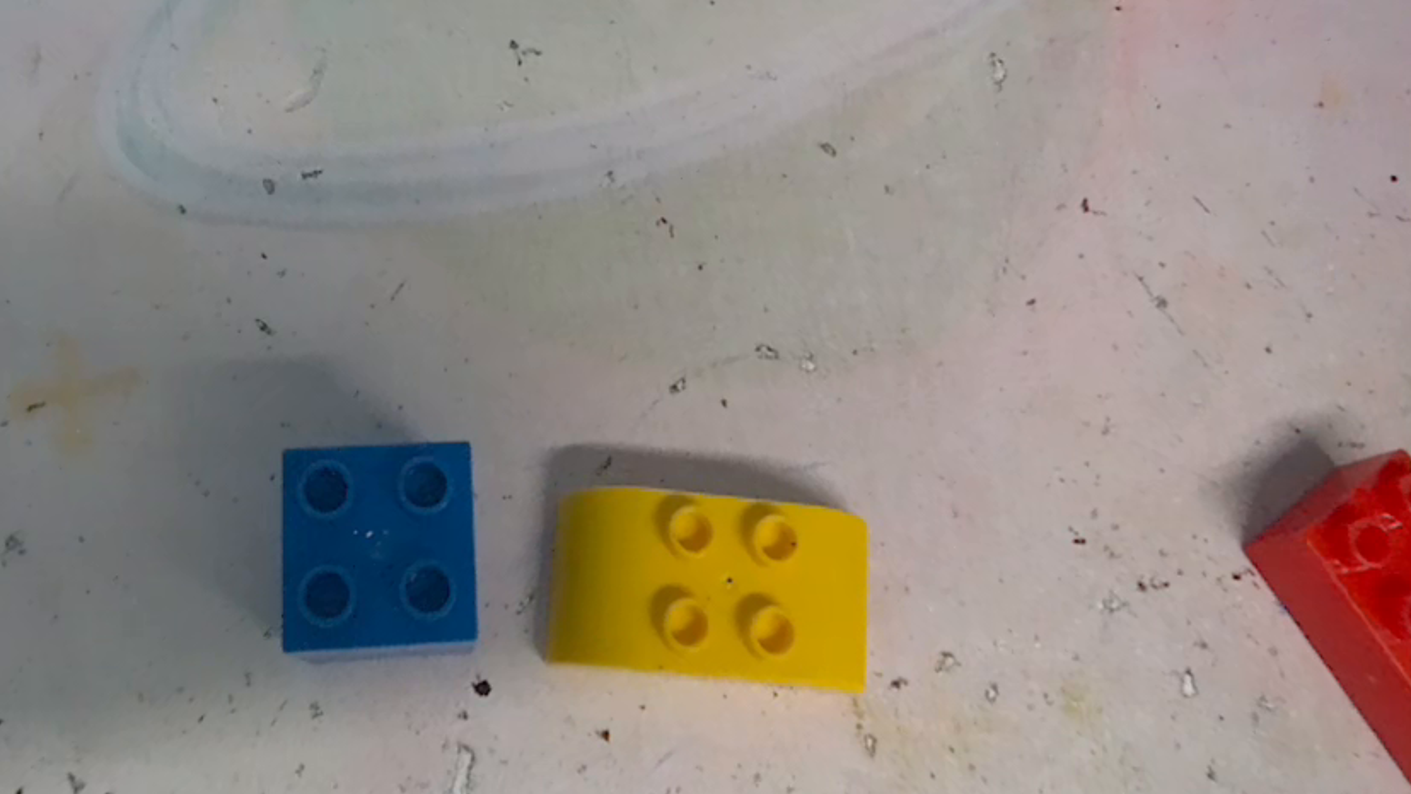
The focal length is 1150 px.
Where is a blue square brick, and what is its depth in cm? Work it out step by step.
Location: (376, 545)
Edge pixels: (282, 554), (474, 546)
Span in pixels = sqrt((474 - 282)^2 + (554 - 546)^2) = 192 px
Real span: about 3.1 cm
Distance = focal length * real span / span in pixels = 1150 * 3.1 / 192 = 18.6 cm
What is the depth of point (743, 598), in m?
0.21
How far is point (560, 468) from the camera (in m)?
0.24
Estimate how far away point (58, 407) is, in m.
0.23
